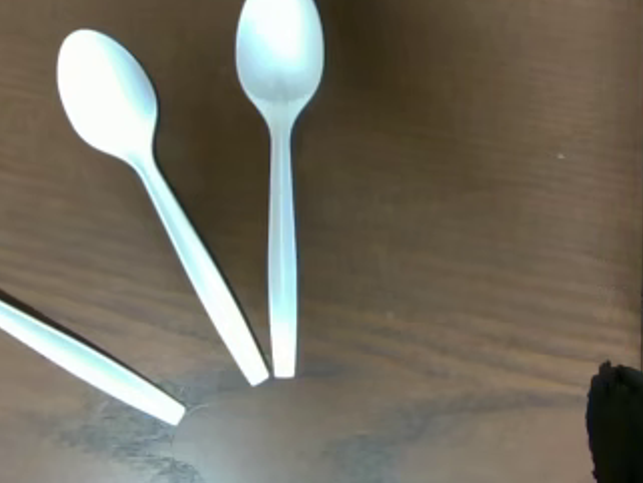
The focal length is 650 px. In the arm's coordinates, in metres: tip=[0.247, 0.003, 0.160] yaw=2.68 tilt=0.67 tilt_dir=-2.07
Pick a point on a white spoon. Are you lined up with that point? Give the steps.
White spoon: pixel (279, 27)
Where the gripper would land if it went straight down: (261, 344)
Error right in the picture ≈ 0.005 m
Error up in the picture ≈ 0.131 m
Picture right, in the arm's axes = (cos(yaw), sin(yaw)) = (cos(2.68), sin(2.68)) = (-0.895, 0.445)
Picture up, in the arm's axes = (-sin(yaw), cos(yaw)) = (-0.445, -0.895)
Move = error right * picture right + error up * picture up = 0.005 * (-0.895, 0.445) + 0.131 * (-0.445, -0.895) = (-0.063, -0.115) m
Target = tip + move = (0.247, 0.003) + (-0.063, -0.115) = (0.184, -0.112) m
Distance to move = sqrt((-0.063)^2 + (-0.115)^2) = 0.131 m
Lined up (within 0.02 m)? 0.131 >= 0.02, so no
